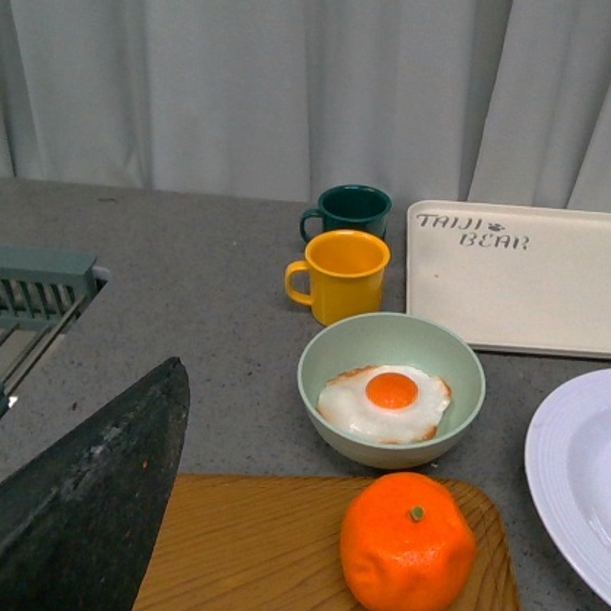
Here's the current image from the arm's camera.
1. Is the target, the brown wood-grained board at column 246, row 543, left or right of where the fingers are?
With the gripper as reference, the brown wood-grained board at column 246, row 543 sits to the left.
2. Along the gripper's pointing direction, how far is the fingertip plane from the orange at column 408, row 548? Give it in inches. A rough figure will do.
The along-axis distance from the fingertips to the orange at column 408, row 548 works out to 4in.
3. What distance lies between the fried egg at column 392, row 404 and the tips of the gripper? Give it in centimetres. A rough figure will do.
From the end effector fingertips to the fried egg at column 392, row 404 it is 34cm.
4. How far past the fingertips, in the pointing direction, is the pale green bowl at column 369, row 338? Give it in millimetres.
Counting only the direction the gripper points, the pale green bowl at column 369, row 338 is ahead of the jaw tips by 304mm.
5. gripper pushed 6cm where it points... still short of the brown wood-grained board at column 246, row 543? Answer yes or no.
Yes
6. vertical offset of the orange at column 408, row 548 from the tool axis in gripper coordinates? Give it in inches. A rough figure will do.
The TCP, moving up or down in gripper coordinates to center on the orange at column 408, row 548, needs to go 8in down.
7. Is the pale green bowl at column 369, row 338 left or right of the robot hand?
From the hand's current position, the pale green bowl at column 369, row 338 is to the left.
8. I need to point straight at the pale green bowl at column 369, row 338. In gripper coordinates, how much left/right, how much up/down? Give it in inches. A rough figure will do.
The in-plane displacement from the gripper axis to the pale green bowl at column 369, row 338 amounts to 1in left and 8in down.
